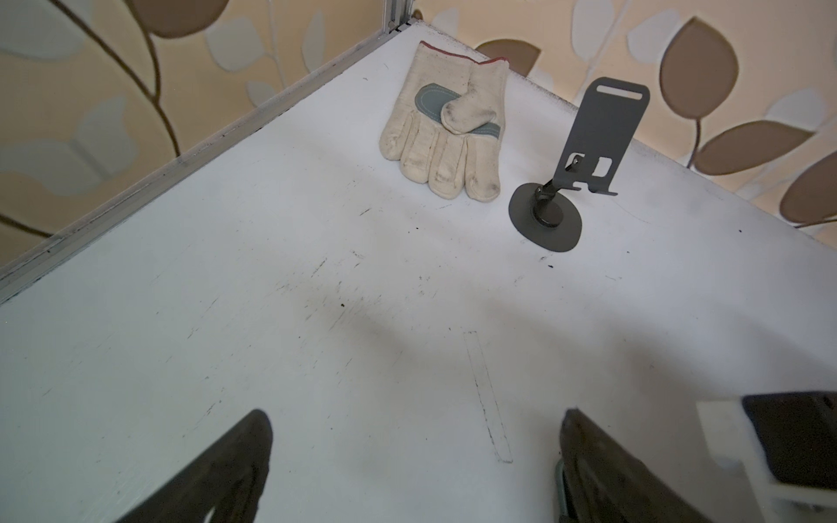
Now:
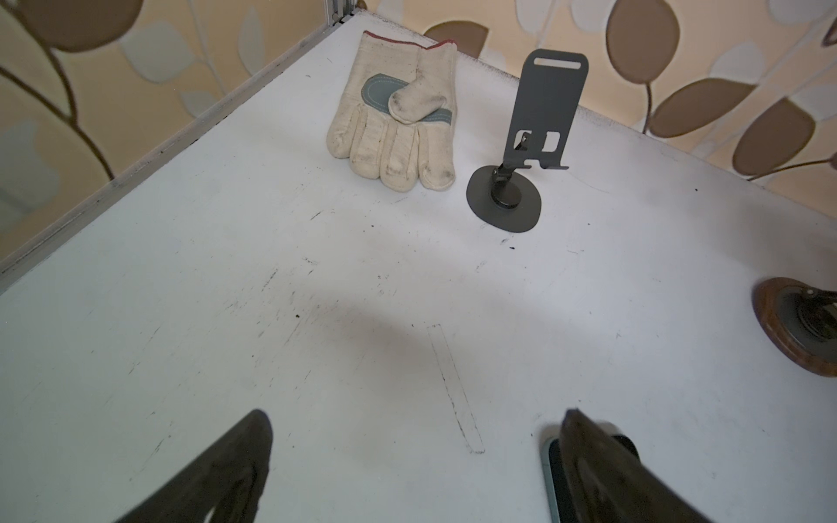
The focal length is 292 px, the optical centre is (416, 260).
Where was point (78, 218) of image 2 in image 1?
[146, 189]
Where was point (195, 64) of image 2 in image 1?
[264, 58]
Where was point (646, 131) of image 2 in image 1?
[691, 166]
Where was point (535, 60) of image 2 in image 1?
[598, 87]
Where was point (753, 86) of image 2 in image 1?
[811, 134]
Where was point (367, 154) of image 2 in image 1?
[418, 158]
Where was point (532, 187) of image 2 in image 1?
[573, 209]
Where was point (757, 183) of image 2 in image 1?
[805, 231]
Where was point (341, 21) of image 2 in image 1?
[398, 29]
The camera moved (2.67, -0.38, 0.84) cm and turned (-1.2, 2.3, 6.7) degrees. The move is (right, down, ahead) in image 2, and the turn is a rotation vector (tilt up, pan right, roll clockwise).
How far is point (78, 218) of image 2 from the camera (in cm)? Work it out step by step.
Match in image 1: (146, 189)
Lens distortion: small
Without the rotation = (146, 189) rotated by (1.2, -2.3, -6.7) degrees = (115, 214)
Disparity in x = 115 - 78 = 37 px
Pixels from centre = 115 - 416 = -301 px
Depth = (focal length * move right - pixels from centre * move ahead) / disparity = (292 * 2.67 - (-301) * 0.84) / 37 = (779.64 - (-252.84)) / 37 = 1032.48 / 37 = 27.9 cm
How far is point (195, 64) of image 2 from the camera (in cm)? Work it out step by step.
Match in image 1: (264, 58)
Lens distortion: small, but non-square pixels can throw off triangulation
Depth: about 32.7 cm
